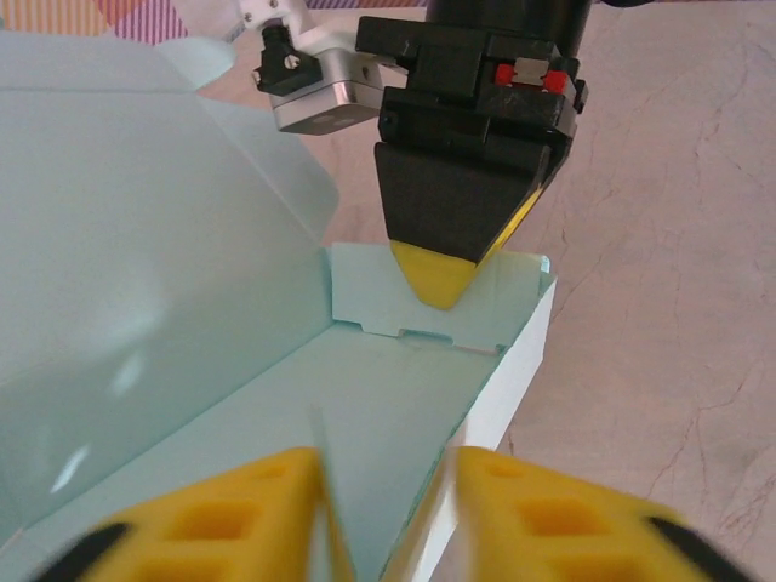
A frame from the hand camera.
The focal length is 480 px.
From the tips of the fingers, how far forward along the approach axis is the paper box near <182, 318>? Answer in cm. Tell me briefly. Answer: The approach-axis offset between the TCP and the paper box near <182, 318> is 8.4 cm.
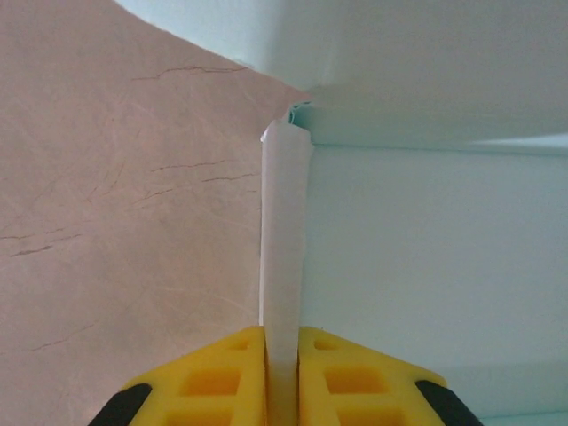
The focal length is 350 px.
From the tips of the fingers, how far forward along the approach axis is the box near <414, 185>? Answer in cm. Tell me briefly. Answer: The approach-axis offset between the TCP and the box near <414, 185> is 4.1 cm.
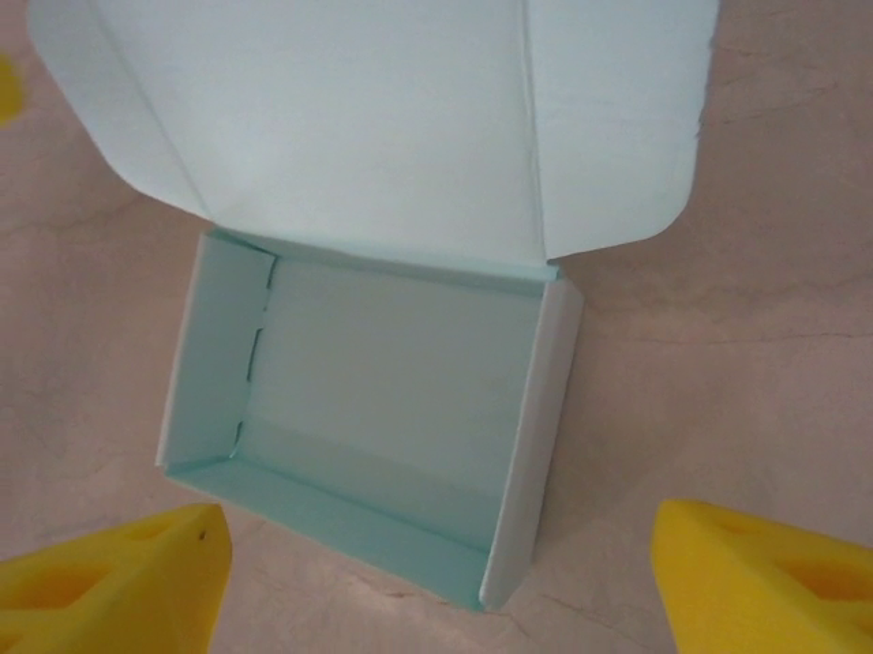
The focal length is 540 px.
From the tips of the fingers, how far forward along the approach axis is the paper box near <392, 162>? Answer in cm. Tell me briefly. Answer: The approach-axis offset between the TCP and the paper box near <392, 162> is 9.9 cm.
